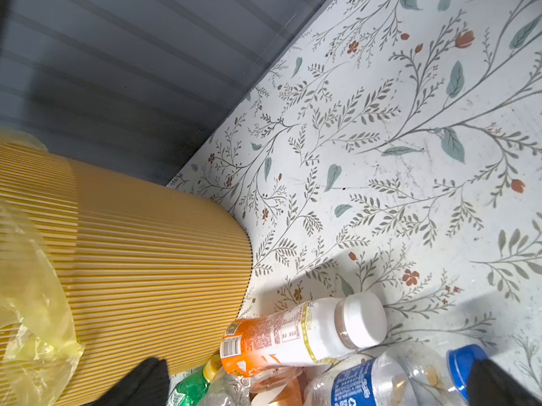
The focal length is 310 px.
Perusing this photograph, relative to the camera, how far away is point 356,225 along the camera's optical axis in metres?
0.308

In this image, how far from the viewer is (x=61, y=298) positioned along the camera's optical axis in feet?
0.924

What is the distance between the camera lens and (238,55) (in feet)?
1.579

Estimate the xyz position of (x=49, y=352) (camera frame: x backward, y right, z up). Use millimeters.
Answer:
(-288, -178, -116)

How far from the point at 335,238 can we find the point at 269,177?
142 mm

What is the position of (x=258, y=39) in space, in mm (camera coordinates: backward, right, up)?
(-463, -16, 227)

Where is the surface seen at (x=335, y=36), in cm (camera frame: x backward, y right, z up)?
(-37.1, 8.1, 19.2)

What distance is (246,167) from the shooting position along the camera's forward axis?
472 mm

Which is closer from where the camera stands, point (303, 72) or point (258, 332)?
point (258, 332)

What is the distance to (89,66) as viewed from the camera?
1.512ft

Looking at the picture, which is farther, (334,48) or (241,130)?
(241,130)

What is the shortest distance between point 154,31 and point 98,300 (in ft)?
1.043

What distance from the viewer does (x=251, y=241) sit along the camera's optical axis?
0.436 metres

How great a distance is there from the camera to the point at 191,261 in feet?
1.205

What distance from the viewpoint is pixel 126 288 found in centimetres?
32.3

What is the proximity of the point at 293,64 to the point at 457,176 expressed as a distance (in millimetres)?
276

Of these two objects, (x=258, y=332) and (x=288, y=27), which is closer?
(x=258, y=332)

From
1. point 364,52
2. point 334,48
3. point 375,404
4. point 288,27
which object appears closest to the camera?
point 375,404

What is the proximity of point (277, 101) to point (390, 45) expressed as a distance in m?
0.175

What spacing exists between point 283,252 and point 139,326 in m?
0.166

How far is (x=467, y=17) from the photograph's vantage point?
0.249 metres

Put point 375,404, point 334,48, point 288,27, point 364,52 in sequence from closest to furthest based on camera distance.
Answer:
point 375,404 < point 364,52 < point 334,48 < point 288,27

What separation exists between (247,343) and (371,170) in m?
0.207
